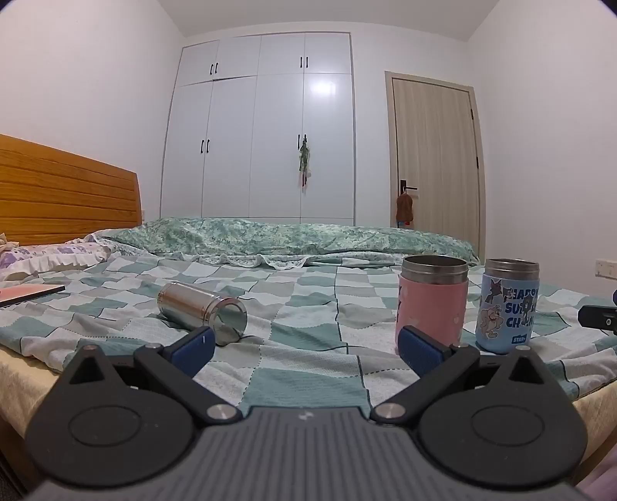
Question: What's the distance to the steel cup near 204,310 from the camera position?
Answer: 33 cm

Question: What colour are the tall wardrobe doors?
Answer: The wardrobe doors are white.

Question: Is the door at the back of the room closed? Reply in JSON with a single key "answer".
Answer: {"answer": "yes"}

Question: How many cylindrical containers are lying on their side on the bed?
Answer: One cylindrical container is lying on its side.

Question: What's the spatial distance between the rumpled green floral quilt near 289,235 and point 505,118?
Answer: 212 cm

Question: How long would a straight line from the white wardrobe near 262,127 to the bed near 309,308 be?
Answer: 219 cm

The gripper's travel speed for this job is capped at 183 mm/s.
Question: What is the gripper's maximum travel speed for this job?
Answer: The maximum travel speed is 183 mm/s.

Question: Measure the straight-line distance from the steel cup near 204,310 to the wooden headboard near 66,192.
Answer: 152 cm

